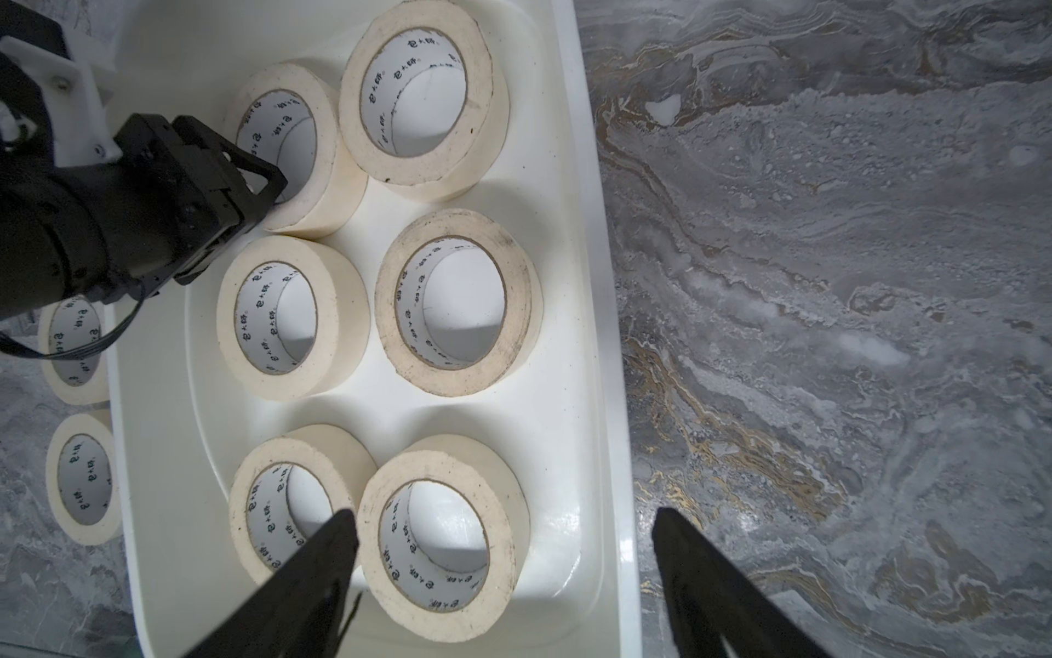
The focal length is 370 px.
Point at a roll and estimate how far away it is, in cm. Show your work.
Position in the image: (425, 35)
Edges: (346, 141), (496, 64)
Apparent size = √((496 − 346)² + (141 − 64)²) = 169 px
Actual size ≈ 11.6 cm
Depth = focal length × actual size ÷ apparent size = 370 × 11.6 ÷ 169 = 25.4 cm
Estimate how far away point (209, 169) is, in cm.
23.6
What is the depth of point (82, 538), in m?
0.360
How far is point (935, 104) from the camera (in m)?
0.205
